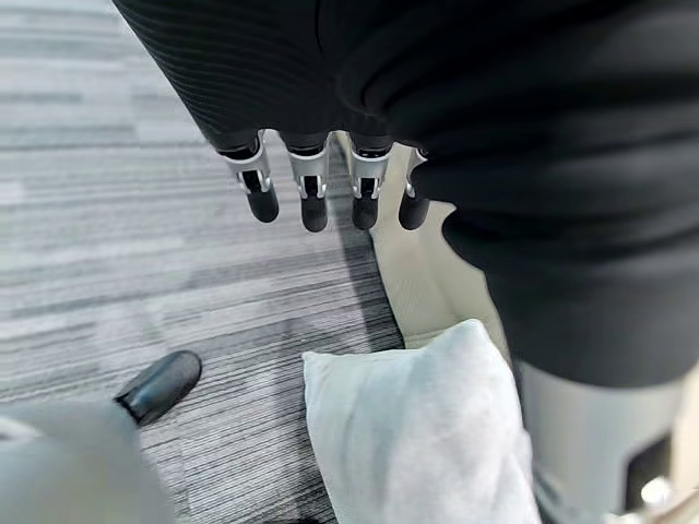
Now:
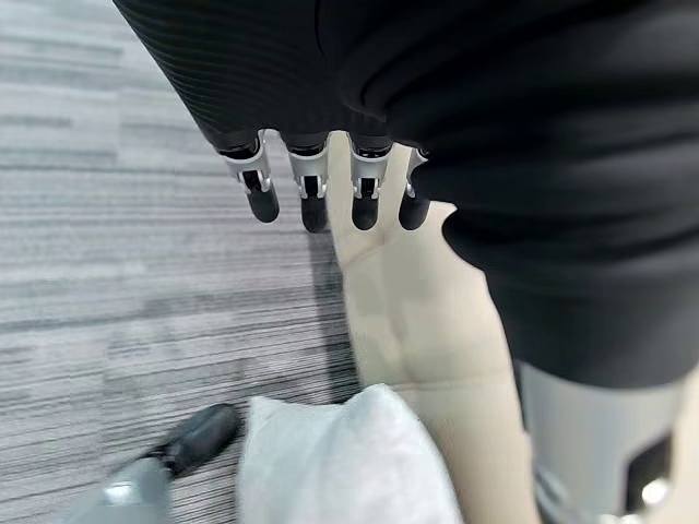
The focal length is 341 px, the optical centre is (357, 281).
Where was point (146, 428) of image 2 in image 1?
[214, 387]
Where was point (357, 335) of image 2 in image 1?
[392, 291]
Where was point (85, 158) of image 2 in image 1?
[104, 134]
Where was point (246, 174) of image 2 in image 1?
on the gripper
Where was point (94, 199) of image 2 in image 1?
[121, 175]
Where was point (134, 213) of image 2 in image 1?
[164, 188]
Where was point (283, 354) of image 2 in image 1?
[325, 313]
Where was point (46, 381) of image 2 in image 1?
[112, 354]
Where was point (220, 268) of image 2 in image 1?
[254, 236]
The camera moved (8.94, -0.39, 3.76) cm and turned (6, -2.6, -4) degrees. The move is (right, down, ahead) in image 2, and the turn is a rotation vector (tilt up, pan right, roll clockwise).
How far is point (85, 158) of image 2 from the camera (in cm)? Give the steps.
Same point in image 1: (104, 134)
Lens distortion: small
Corrected for the turn = (104, 134) rotated by (-6, 2.6, 4) degrees = (145, 163)
Parallax in x = 145 - 85 = 60 px
Pixels from centre = 145 - 357 = -212 px
Depth = (focal length · move right - pixels from centre · move ahead) / parallax = (341 · 8.94 - (-212) · 3.76) / 60 = (3048.54 - (-797.12)) / 60 = 3845.66 / 60 = 64.1 cm
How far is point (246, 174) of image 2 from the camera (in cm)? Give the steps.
Same point in image 1: it moves with the camera, so can't triangulate
Estimated depth ≈ 14.7 cm
